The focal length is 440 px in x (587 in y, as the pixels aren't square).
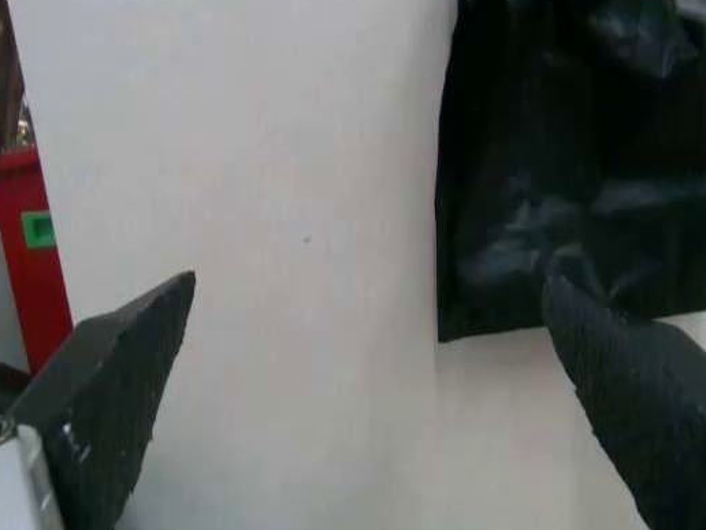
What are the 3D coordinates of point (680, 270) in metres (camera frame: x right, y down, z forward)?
(0.324, 0.005, 0.457)

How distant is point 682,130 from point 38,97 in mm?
601

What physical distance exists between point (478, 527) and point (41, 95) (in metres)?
0.614

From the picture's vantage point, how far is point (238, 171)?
45.5 cm

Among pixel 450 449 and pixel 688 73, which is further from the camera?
pixel 450 449

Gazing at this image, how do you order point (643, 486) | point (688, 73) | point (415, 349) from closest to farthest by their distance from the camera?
point (643, 486)
point (688, 73)
point (415, 349)

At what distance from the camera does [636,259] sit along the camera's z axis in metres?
0.454

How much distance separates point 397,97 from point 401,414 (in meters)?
0.266

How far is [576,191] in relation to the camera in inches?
17.49

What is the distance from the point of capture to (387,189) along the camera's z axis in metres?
0.469

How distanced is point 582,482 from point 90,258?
610 millimetres

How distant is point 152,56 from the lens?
42.7 cm

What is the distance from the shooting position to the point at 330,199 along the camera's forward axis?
467 millimetres

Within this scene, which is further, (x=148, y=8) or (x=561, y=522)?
(x=561, y=522)

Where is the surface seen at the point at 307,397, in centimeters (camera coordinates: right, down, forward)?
(-5.5, 11.6, 51.1)

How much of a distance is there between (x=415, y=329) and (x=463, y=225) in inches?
4.14

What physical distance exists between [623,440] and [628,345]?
1.6 cm

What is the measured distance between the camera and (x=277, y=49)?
1.425 feet

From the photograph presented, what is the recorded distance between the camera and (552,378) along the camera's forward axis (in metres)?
0.526

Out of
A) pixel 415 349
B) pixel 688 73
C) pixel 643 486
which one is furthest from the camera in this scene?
pixel 415 349

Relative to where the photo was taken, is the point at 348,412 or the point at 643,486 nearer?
the point at 643,486

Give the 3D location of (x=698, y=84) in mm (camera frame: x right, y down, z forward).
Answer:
(290, -114, 394)

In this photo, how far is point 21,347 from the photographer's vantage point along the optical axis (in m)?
0.671
